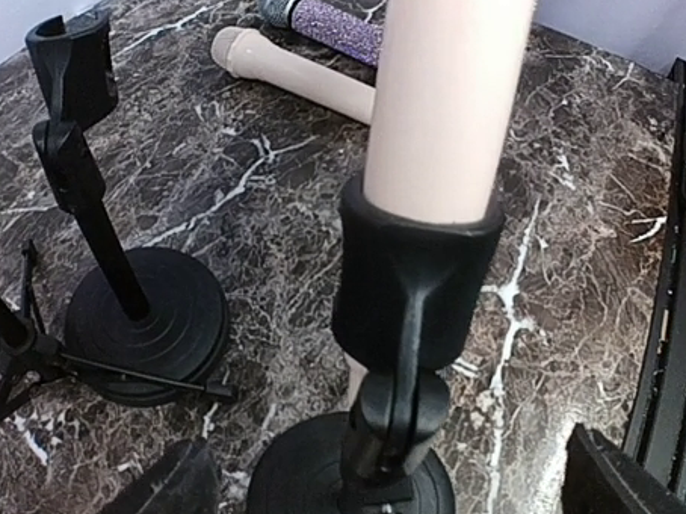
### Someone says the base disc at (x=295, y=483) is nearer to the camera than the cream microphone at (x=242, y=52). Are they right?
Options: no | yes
yes

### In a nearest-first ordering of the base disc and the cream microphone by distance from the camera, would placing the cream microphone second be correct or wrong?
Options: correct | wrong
correct

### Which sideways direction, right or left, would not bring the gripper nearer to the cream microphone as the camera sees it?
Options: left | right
right

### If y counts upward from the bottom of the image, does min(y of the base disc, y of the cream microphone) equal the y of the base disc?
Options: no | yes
yes

